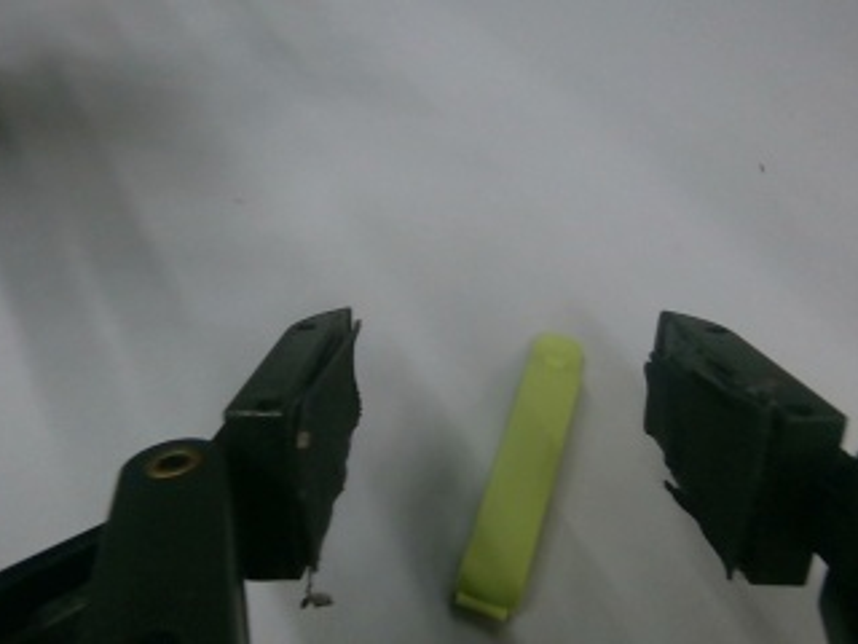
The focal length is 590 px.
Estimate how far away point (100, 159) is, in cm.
18.5
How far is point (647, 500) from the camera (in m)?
0.132
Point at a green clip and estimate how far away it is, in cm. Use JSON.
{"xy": [524, 476], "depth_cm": 12.4}
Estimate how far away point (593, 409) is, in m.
0.144
